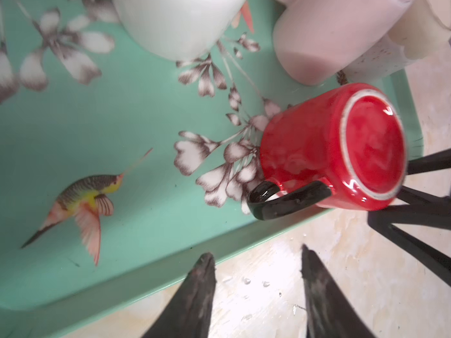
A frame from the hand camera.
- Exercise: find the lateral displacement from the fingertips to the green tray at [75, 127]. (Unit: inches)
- Close to 4.7 in to the left.
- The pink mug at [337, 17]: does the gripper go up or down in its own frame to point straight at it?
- Move the gripper up.
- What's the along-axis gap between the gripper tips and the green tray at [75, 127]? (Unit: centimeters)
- 7.1 cm forward.
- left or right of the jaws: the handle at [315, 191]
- Right!
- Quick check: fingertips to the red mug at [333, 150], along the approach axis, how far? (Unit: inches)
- Roughly 2.2 in.
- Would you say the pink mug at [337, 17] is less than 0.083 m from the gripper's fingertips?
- no
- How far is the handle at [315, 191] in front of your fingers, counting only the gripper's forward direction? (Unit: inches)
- 1.8 in in the pointing direction.
